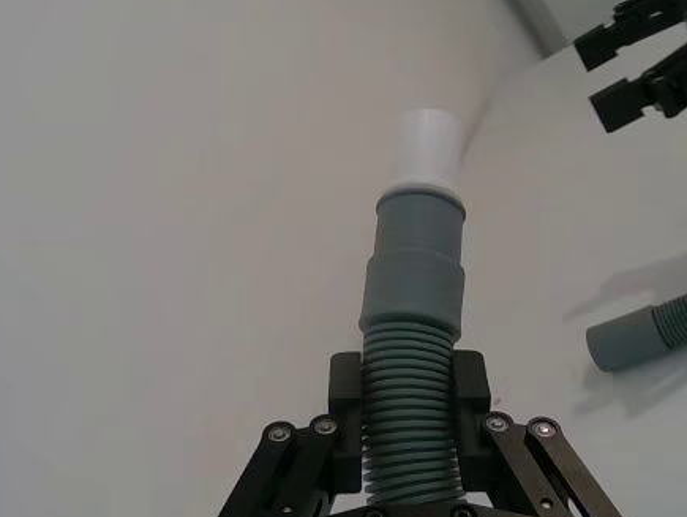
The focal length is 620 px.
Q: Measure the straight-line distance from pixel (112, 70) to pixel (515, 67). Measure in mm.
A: Approx. 661 millimetres
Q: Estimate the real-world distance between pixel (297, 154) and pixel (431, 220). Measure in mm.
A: Approx. 451 millimetres
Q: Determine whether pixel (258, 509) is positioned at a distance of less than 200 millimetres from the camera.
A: Yes
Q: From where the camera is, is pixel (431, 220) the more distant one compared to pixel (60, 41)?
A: No
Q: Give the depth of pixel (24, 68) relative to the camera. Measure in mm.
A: Approx. 449 millimetres
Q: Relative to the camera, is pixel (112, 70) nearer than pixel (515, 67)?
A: Yes
